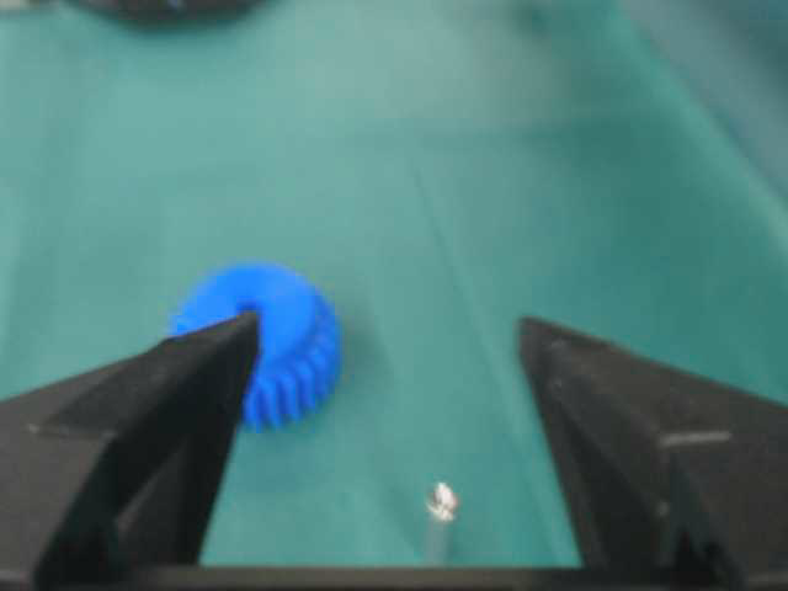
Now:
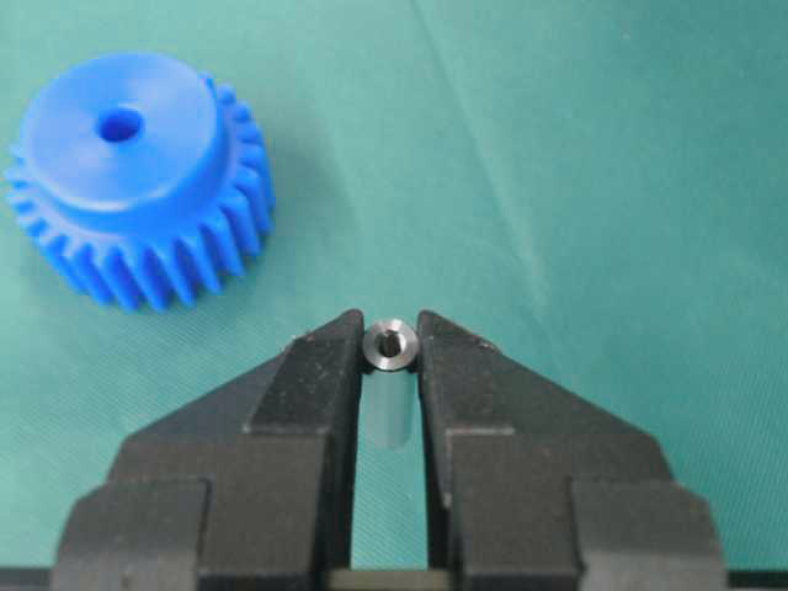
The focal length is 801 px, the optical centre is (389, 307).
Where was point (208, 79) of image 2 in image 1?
[304, 281]
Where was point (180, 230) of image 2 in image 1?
[281, 376]
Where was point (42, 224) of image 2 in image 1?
hidden
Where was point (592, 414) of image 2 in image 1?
on the gripper
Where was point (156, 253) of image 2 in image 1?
[264, 390]
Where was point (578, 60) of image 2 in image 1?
[550, 283]
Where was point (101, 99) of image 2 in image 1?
[239, 289]
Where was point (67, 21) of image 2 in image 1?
[202, 237]
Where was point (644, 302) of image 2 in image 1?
hidden
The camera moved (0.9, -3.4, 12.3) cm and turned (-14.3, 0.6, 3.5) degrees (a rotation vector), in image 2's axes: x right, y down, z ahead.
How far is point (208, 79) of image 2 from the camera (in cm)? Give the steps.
Match in image 1: (304, 281)
Lens distortion: small
Corrected for the turn = (304, 281) rotated by (14.3, -0.6, -3.5) degrees = (284, 81)
Disparity in x = 284 - 208 = 76 px
Pixels from centre = 284 - 389 = -105 px
Depth = (focal length * move right - pixels from centre * move ahead) / disparity = (801 * 0.9 - (-105) * 12.3) / 76 = (720.9 - (-1291.5)) / 76 = 2012.4 / 76 = 26.5 cm
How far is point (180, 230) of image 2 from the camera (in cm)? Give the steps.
Match in image 1: (281, 376)
Lens distortion: small
Corrected for the turn = (281, 376) rotated by (14.3, -0.6, -3.5) degrees = (270, 182)
Disparity in x = 270 - 180 = 90 px
Pixels from centre = 270 - 389 = -119 px
Depth = (focal length * move right - pixels from centre * move ahead) / disparity = (801 * 0.9 - (-119) * 12.3) / 90 = (720.9 - (-1463.7)) / 90 = 2184.6 / 90 = 24.3 cm
